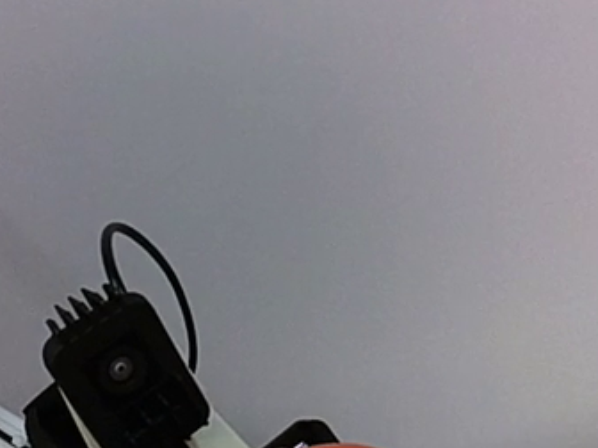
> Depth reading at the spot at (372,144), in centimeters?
52.1 centimetres
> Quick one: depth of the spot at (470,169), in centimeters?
52.8 centimetres
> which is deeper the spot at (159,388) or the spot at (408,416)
the spot at (408,416)
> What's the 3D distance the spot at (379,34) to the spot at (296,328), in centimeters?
28.0 centimetres
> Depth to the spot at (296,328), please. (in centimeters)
57.3 centimetres
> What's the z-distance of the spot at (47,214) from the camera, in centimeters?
53.9 centimetres
